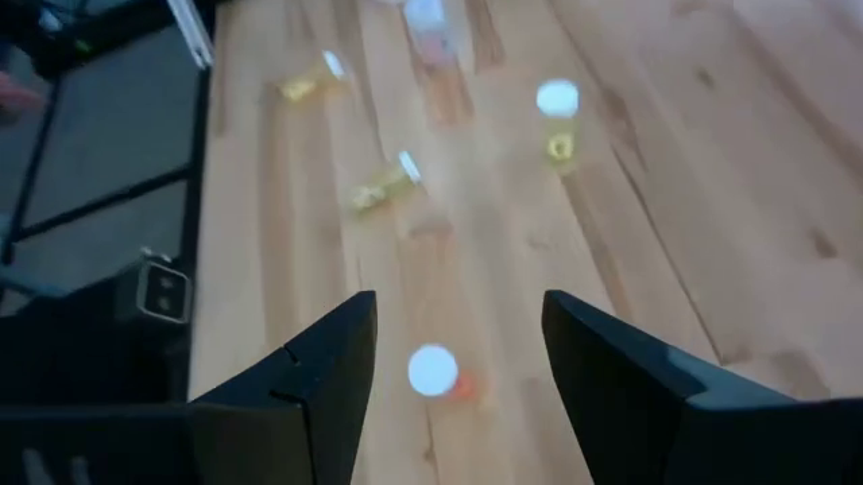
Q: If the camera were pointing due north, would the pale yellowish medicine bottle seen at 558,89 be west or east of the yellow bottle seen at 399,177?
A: east
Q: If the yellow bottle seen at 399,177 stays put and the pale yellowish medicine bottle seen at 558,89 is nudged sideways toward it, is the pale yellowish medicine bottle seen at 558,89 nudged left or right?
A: left
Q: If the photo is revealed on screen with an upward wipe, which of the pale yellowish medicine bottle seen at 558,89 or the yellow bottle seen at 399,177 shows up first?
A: the yellow bottle
